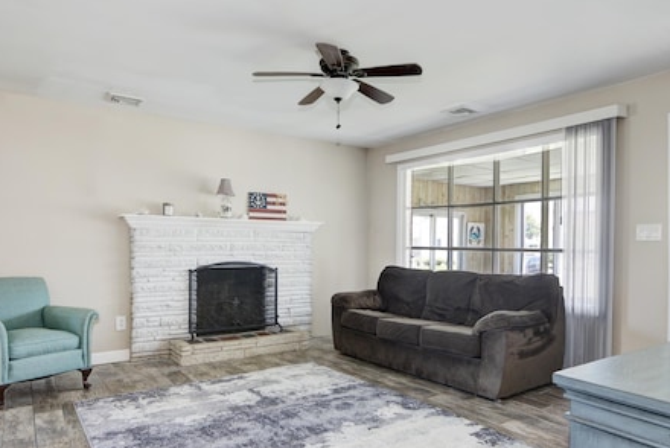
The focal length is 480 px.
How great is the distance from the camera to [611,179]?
155 inches

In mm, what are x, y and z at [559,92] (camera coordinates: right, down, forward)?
(1934, -1129, 4183)

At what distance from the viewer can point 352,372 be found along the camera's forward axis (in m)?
4.31

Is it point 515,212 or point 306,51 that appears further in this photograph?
point 515,212

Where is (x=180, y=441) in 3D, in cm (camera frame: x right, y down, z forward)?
(-90, 127, 273)

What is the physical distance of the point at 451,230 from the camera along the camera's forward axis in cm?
574

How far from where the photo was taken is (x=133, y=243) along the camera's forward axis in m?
4.74

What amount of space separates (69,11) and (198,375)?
9.60ft

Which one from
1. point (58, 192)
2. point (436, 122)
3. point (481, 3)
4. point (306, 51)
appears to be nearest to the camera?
point (481, 3)

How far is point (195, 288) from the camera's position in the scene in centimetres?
505

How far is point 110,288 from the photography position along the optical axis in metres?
4.66

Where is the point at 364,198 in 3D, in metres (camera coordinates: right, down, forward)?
(0.41, -0.34, 6.64)

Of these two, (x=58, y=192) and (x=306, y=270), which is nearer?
(x=58, y=192)

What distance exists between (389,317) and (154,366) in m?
2.29

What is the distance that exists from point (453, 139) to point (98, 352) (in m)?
4.30

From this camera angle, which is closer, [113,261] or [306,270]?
[113,261]

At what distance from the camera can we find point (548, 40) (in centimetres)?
317

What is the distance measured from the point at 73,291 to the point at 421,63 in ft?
12.2

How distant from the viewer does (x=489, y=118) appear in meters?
4.97

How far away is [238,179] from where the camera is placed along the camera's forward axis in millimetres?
5489

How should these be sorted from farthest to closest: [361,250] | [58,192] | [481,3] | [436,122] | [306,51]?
[361,250]
[436,122]
[58,192]
[306,51]
[481,3]

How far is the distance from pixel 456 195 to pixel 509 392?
267cm

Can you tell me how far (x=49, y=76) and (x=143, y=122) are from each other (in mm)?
1114
